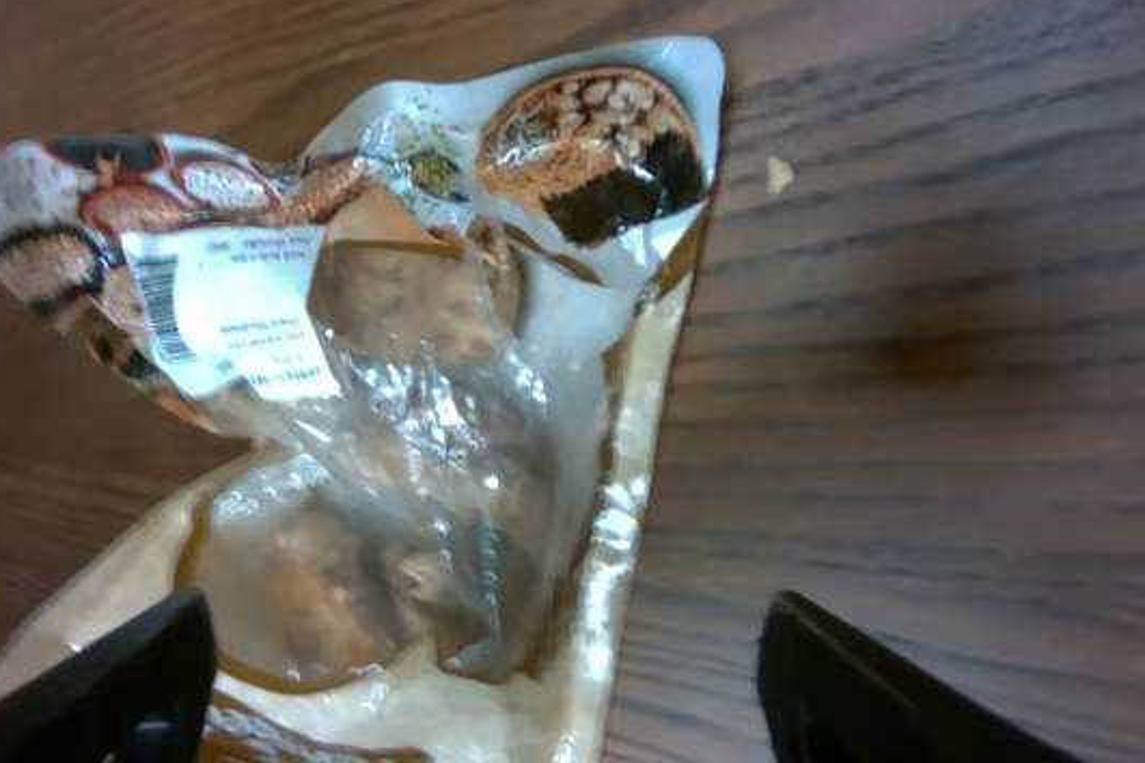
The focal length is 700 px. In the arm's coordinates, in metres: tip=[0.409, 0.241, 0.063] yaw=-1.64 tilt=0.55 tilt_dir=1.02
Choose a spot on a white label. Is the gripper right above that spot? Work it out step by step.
White label: at (223, 276)
Spot straight below the gripper: (633, 479)
Offset right in the image ≈ -0.074 m
Offset up in the image ≈ 0.044 m
Image right, in the arm's axes = (cos(yaw), sin(yaw)) = (cos(-1.64), sin(-1.64)) = (-0.069, -0.998)
Image up, in the arm's axes = (-sin(yaw), cos(yaw)) = (0.998, -0.069)
Move = offset right * image right + offset up * image up = -0.074 * (-0.069, -0.998) + 0.044 * (0.998, -0.069) = (0.049, 0.071) m
New position = tip + move = (0.409, 0.241) + (0.049, 0.071) = (0.458, 0.312) m
Distance to move = sqrt(0.049^2 + 0.071^2) = 0.086 m
Lined up (within 0.02 m)? 0.086 >= 0.02, so no
